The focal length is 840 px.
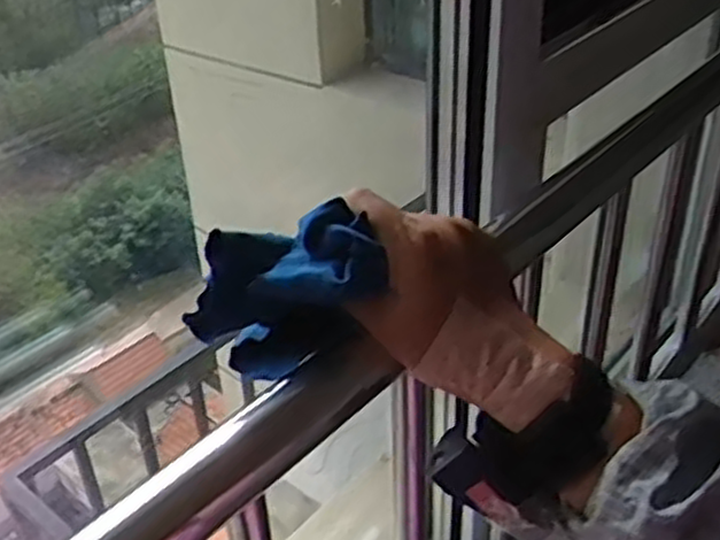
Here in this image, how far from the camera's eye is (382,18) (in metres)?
2.039

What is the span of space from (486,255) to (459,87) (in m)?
0.146

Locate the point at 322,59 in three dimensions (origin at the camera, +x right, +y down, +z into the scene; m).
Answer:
(-0.092, -0.511, 2.033)

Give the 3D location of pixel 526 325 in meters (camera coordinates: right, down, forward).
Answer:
(0.086, 0.029, 0.437)

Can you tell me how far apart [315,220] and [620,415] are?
183 millimetres

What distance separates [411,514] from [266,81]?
1.818 meters

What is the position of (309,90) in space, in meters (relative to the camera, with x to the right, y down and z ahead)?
(-0.129, -0.457, 2.132)

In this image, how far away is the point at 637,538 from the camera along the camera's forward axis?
384mm

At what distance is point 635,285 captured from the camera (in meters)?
1.133

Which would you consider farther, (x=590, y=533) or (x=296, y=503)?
(x=296, y=503)

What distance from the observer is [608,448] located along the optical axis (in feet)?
1.368

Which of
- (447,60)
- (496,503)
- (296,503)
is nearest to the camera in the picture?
(496,503)

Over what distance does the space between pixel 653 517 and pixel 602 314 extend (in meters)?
0.379

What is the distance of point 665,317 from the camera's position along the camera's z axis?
1202 millimetres

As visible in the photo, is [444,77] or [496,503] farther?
[444,77]

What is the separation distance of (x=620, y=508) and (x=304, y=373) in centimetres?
16.1

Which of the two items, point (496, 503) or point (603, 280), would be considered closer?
point (496, 503)

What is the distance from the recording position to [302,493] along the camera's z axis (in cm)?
133.7

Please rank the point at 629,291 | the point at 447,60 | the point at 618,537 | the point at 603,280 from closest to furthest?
the point at 618,537 < the point at 447,60 < the point at 603,280 < the point at 629,291

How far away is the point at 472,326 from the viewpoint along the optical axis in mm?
418

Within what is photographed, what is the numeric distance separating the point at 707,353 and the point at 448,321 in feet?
2.749

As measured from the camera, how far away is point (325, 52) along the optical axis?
2015 millimetres

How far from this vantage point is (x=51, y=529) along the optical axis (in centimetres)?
125.6
